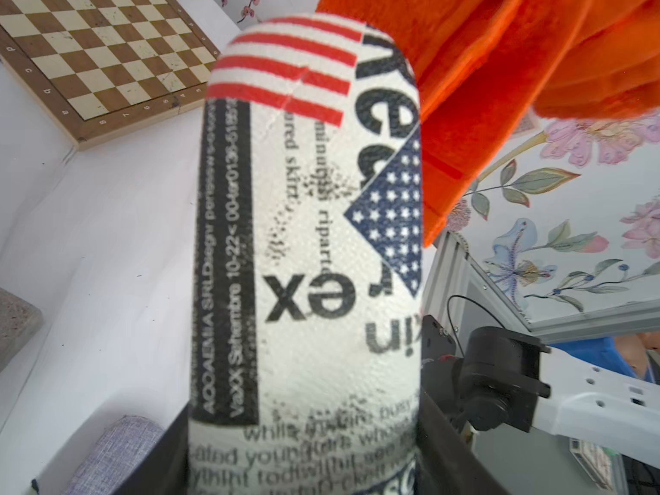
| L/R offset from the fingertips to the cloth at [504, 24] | right: 69 mm |
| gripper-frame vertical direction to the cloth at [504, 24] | up |
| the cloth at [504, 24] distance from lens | 103 mm |
